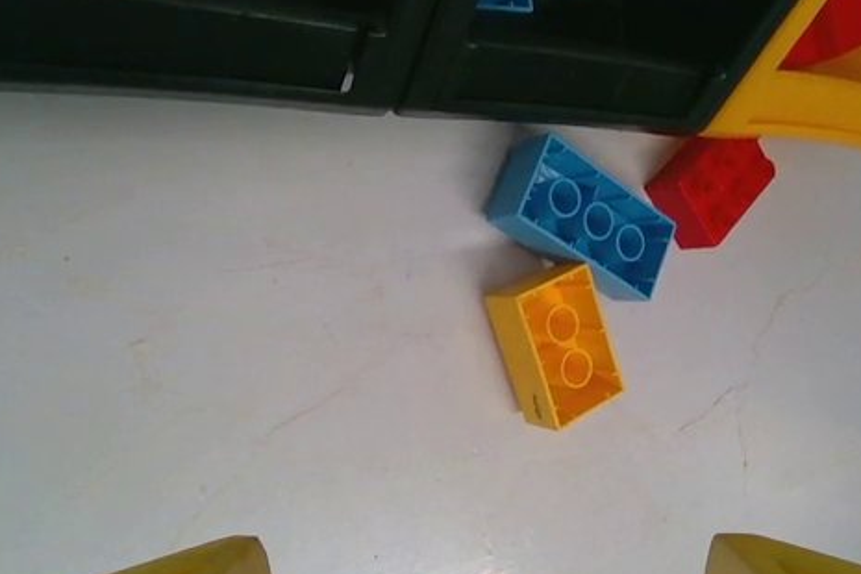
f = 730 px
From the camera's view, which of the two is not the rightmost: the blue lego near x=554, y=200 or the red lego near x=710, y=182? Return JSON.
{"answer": "the blue lego"}

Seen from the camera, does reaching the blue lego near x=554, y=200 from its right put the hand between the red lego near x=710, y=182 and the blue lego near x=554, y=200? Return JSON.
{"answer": "yes"}

